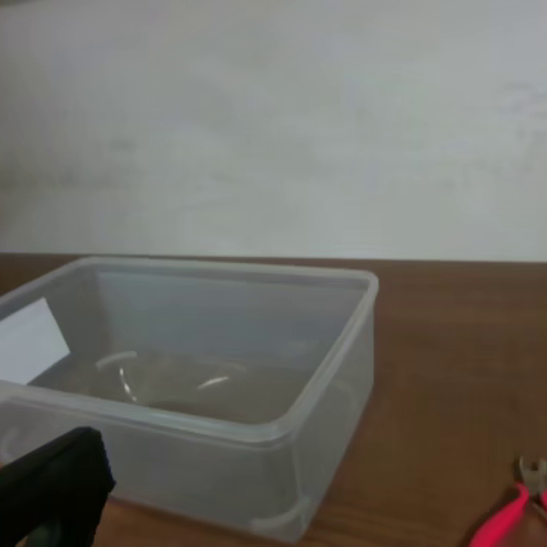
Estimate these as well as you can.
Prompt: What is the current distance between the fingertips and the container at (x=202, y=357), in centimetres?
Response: 41.1 cm.

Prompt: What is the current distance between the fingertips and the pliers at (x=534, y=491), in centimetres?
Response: 25.4 cm.

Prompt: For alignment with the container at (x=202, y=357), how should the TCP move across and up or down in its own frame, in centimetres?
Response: Left 13.5 cm, then down 20.5 cm.

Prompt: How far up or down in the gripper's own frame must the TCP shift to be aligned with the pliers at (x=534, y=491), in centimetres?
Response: Down 17.3 cm.

